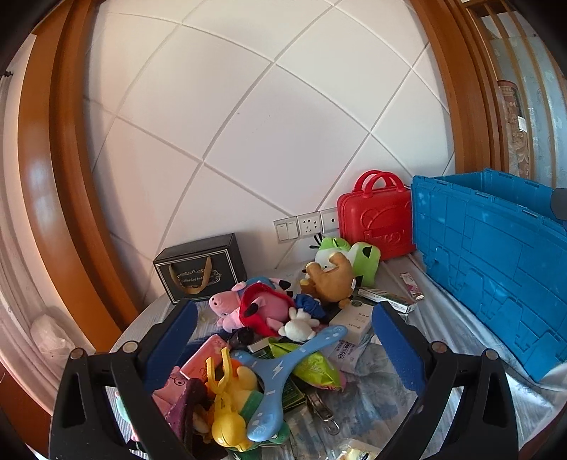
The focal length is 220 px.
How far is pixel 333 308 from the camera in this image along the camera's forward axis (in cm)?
45.1

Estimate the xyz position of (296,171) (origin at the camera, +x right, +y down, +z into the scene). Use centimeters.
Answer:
(4.7, -22.5, 69.2)

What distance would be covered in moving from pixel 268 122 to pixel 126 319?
0.918 metres

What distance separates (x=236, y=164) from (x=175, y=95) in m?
0.335

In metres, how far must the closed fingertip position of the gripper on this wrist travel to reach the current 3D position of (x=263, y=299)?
0.278

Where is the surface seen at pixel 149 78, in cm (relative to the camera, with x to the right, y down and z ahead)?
(-46.3, -55.8, 48.9)

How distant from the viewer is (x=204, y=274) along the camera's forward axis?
62.4 cm

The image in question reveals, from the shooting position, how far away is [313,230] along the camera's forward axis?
765 millimetres

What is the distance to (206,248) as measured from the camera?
2.061 feet

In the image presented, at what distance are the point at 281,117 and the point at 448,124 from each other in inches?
31.24

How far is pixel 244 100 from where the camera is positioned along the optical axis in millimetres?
585

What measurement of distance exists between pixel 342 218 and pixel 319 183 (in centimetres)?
15.0

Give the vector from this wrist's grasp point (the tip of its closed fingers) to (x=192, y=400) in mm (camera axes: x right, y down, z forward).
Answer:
(-124, 189, 90)

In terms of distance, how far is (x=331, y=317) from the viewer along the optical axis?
437mm

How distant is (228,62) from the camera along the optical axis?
52.4 cm

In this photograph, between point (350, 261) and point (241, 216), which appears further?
point (241, 216)

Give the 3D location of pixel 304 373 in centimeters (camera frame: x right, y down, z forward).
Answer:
(3.5, 21.7, 30.3)

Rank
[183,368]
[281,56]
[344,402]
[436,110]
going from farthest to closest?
[436,110]
[281,56]
[183,368]
[344,402]

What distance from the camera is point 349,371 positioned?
35.2cm

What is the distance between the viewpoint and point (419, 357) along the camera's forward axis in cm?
6.0

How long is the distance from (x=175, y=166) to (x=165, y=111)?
198 mm

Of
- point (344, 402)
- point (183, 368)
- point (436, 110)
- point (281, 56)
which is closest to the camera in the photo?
point (344, 402)

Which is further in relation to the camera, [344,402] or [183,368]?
[183,368]

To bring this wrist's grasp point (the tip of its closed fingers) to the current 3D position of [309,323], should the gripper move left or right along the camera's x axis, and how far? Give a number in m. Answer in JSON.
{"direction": "right", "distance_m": 0.050}

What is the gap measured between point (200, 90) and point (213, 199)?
0.382 m

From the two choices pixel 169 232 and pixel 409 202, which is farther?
pixel 169 232

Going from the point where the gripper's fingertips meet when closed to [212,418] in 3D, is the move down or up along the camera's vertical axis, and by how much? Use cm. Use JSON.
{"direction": "down", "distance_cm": 22.0}
